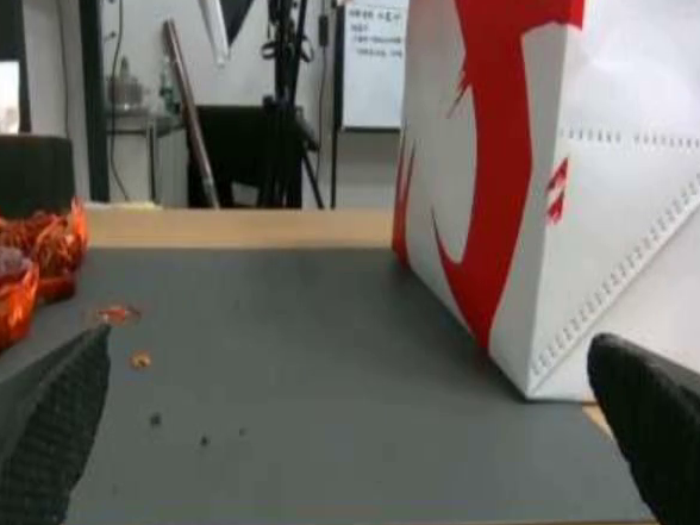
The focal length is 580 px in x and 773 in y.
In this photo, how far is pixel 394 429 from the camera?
10.21 inches

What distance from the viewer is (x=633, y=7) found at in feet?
0.88

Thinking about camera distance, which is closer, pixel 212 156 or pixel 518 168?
pixel 518 168

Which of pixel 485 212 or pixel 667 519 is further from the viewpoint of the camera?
pixel 485 212

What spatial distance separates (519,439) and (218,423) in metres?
0.13

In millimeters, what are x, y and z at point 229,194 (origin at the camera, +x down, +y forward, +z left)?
(-249, 2880, 612)

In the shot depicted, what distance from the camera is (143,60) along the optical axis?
2697mm

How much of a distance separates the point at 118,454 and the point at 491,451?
157 millimetres

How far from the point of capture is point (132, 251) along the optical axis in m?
0.55

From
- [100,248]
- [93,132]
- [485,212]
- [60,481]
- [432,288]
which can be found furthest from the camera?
[93,132]

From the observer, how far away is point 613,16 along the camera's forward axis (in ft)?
0.88

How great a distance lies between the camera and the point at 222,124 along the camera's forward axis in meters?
2.83

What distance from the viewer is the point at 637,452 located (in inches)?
4.27

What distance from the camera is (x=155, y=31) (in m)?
2.69

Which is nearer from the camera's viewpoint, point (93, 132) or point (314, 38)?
point (93, 132)

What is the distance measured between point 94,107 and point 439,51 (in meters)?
1.17

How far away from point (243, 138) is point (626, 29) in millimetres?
2687

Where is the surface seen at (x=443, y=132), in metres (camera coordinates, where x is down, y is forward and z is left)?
(-0.060, 0.376, -0.057)

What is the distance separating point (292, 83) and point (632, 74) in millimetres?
1992

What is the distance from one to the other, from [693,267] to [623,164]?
0.184 ft

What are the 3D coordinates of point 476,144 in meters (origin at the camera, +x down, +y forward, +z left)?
(-0.049, 0.337, -0.070)

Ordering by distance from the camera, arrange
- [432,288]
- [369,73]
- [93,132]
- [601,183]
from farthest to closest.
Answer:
[369,73] > [93,132] > [432,288] > [601,183]

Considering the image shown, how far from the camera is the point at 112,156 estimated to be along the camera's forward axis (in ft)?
5.84
